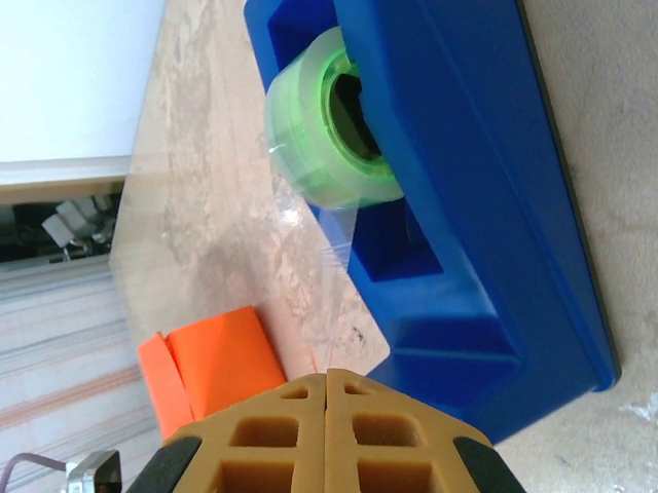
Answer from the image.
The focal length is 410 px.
Q1. distance camera the surface at 225,271
A) 36.4 centimetres
B) 72.7 centimetres
C) 18.2 centimetres
D) 145.3 centimetres
A1. A

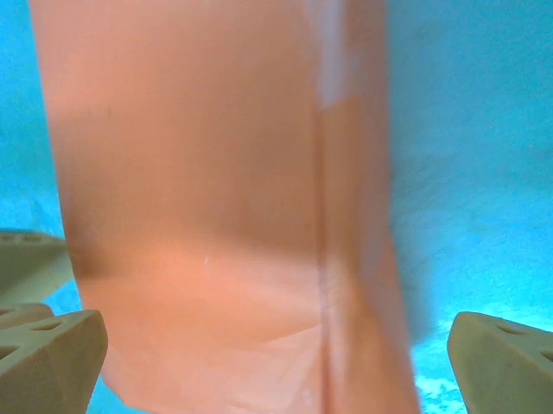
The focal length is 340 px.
Q2. distance camera the surface at 28,197
A) 16.3 centimetres
B) 31.9 centimetres
A2. B

